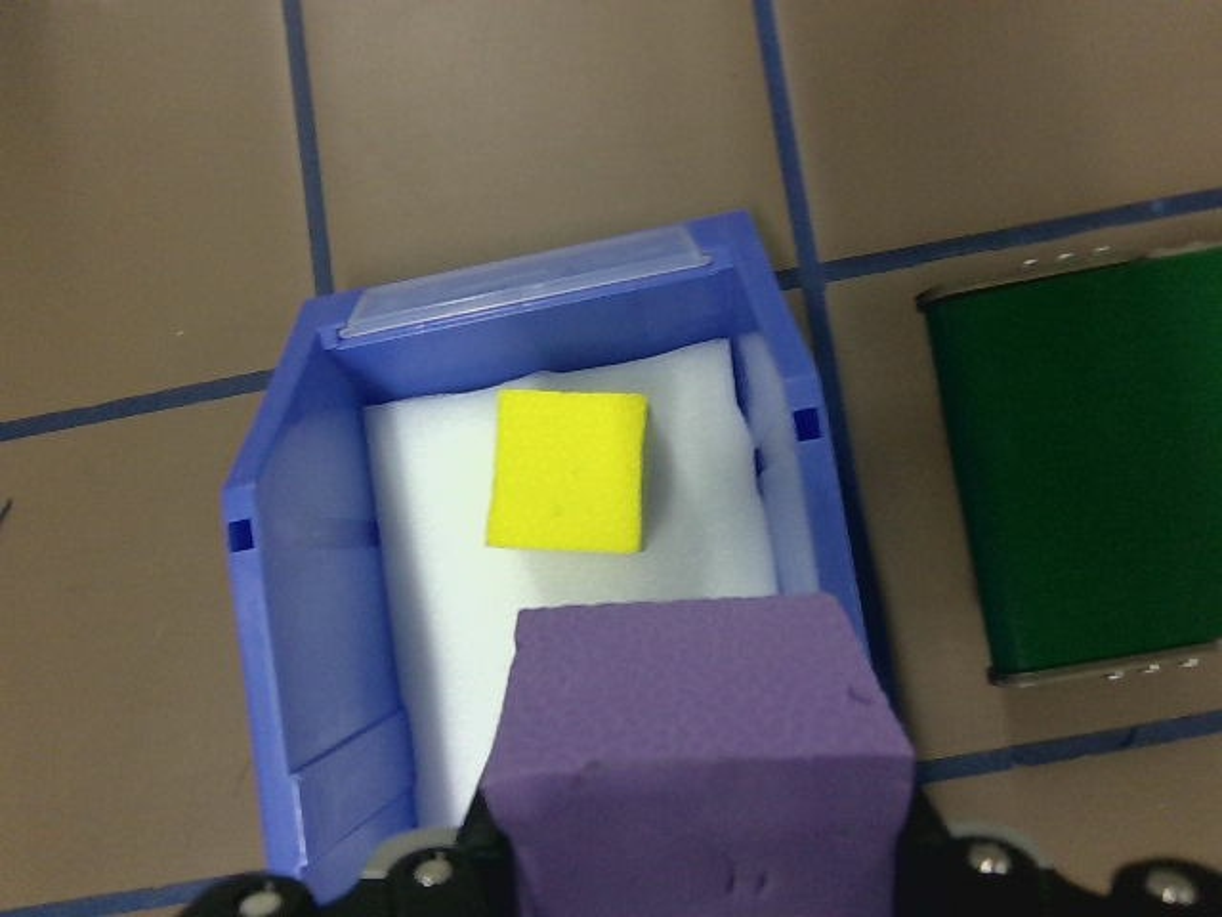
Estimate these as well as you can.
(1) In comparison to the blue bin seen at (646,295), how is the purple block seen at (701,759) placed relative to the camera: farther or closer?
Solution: closer
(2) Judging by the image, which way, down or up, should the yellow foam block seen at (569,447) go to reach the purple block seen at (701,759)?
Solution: down
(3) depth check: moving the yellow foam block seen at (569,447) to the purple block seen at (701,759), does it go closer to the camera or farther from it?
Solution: closer
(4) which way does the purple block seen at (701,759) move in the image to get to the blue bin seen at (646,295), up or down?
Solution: up
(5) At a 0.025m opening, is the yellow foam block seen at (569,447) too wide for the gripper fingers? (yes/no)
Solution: yes
